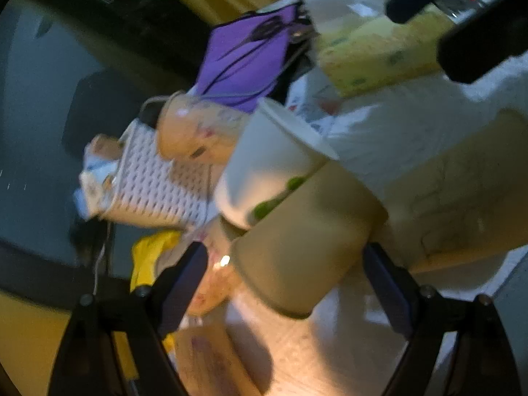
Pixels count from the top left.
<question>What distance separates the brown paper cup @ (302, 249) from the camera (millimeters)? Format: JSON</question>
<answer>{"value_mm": 107}</answer>
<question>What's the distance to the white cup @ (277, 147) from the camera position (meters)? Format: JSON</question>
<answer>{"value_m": 0.136}</answer>
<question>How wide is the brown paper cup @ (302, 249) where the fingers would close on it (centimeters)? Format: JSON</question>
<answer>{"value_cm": 5.4}</answer>
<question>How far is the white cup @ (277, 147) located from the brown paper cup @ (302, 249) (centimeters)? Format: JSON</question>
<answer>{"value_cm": 6.4}</answer>
